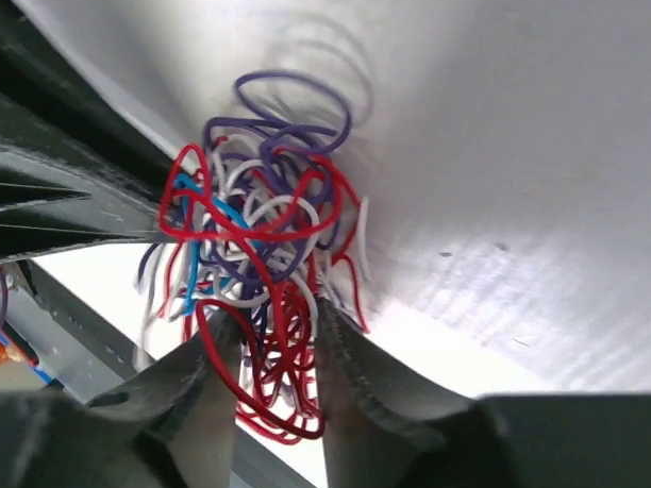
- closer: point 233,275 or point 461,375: point 233,275
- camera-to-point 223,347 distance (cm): 10.2
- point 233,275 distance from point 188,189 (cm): 3.1
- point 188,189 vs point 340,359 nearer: point 340,359
